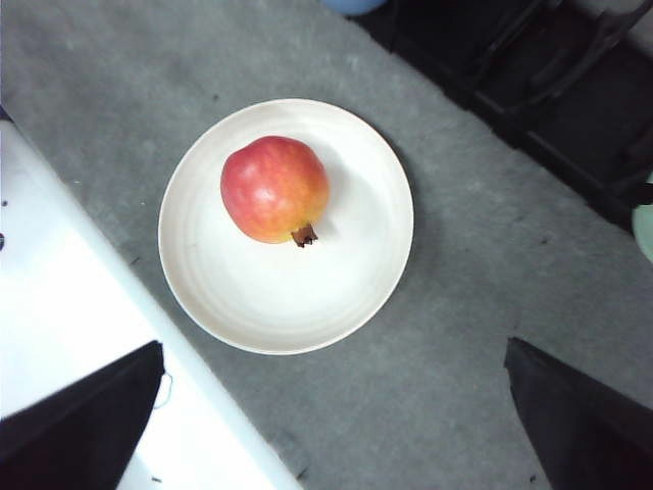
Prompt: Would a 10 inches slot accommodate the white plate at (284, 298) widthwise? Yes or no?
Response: yes

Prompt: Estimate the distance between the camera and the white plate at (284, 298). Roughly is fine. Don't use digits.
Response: fourteen inches

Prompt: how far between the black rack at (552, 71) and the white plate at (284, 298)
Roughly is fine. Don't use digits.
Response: eleven inches

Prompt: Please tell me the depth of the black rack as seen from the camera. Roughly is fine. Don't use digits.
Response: fourteen inches

